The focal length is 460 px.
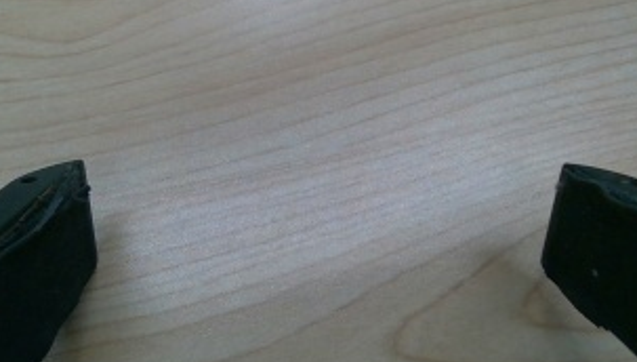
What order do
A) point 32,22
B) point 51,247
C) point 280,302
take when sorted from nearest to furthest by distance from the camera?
1. point 51,247
2. point 280,302
3. point 32,22

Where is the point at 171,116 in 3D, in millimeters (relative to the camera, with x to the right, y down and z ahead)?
(-36, -16, 108)

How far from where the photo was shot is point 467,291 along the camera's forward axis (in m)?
0.100

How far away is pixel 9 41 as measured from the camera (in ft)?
0.365

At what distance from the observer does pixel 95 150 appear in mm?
102

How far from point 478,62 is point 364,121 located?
3.7 cm

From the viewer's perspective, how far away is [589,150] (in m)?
0.118

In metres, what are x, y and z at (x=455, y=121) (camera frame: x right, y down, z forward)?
(0.034, -0.015, 0.117)

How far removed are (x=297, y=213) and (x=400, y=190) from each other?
2.5 centimetres

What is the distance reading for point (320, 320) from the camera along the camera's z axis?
3.69 inches

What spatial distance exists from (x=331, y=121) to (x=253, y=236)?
35mm

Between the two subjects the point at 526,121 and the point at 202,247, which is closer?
the point at 202,247

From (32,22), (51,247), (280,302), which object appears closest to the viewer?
(51,247)

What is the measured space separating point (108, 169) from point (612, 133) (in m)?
0.123

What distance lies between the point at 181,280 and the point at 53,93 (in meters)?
0.058

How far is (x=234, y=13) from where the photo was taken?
0.123m

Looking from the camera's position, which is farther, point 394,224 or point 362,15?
point 362,15

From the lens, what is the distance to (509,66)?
0.126 metres

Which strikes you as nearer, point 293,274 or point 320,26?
point 293,274

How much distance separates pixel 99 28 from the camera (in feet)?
0.381

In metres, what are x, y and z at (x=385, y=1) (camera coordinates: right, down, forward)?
(0.019, -0.051, 0.131)

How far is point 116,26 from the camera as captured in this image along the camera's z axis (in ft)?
0.384
